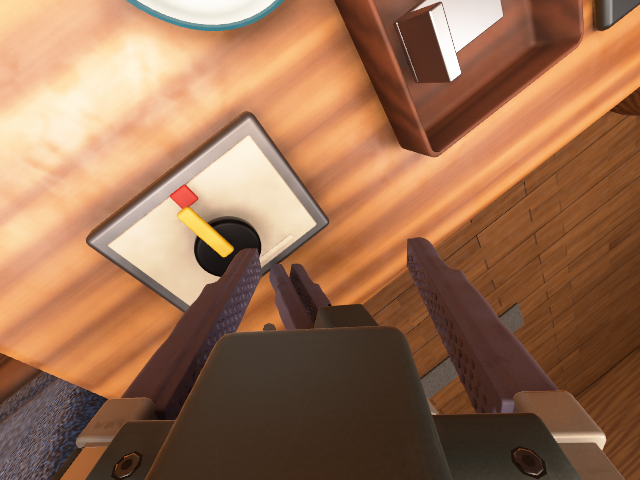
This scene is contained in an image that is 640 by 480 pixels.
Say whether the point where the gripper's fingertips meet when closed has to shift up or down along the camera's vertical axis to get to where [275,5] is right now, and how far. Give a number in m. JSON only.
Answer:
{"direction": "up", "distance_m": 0.157}

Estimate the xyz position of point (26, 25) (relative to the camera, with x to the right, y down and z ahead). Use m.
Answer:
(-0.187, -0.137, 0.193)

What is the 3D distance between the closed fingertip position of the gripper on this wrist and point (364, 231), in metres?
0.189

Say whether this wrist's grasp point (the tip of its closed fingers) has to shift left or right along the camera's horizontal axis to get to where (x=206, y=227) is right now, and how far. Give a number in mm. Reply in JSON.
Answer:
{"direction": "left", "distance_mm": 92}

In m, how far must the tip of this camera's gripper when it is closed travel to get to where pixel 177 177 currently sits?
0.152

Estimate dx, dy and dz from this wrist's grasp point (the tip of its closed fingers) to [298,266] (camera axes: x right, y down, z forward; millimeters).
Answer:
(-27, 16, 123)

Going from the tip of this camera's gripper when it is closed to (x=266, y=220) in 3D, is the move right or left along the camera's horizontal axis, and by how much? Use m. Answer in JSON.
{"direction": "left", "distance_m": 0.056}

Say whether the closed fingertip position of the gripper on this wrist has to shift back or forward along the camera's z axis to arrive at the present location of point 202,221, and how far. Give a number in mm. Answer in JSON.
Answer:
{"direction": "forward", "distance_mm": 57}

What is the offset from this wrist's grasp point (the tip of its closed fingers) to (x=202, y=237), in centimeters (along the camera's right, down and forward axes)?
(-9.6, -1.1, 6.2)

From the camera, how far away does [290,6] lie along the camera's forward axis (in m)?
0.236

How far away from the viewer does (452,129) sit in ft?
0.951

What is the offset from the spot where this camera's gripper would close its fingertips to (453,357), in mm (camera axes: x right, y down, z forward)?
(37, 29, -68)

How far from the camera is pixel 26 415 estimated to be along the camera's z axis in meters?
0.468

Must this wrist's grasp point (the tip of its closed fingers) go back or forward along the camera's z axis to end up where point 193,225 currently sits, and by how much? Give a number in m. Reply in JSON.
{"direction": "forward", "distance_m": 0.055}

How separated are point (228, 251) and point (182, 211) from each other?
1.81 inches

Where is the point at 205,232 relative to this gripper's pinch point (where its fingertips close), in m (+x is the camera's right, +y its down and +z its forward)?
(-0.093, -0.015, 0.061)

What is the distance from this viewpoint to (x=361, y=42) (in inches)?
9.71

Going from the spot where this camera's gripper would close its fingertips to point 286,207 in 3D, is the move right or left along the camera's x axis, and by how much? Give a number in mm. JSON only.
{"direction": "left", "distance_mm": 37}

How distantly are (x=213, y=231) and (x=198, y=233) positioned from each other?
0.035ft
